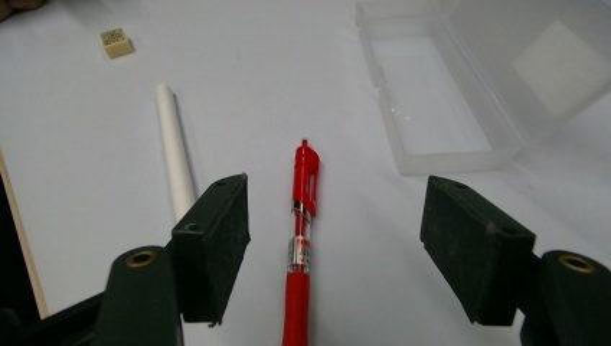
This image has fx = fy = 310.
1. Does the camera see the pen seen at (303, 238) from a shorter distance than point (492, 88)?
Yes
2. Does the camera see point (483, 218) from a shorter distance than the open case seen at (433, 101)?
Yes
3. Does the camera see point (415, 198) from a shorter distance than point (133, 123)?
Yes
4. Does the camera see point (451, 91) from a shorter distance than point (412, 48)?
Yes
5. In this picture, how far from the camera is point (51, 253)?
Roughly 18.0 cm
6. what is distance between the open case seen at (433, 101) and the pen seen at (303, 238)
Roughly 15.6 cm
7. How far is point (412, 48) away from point (133, 123)?
Roughly 25.5 cm
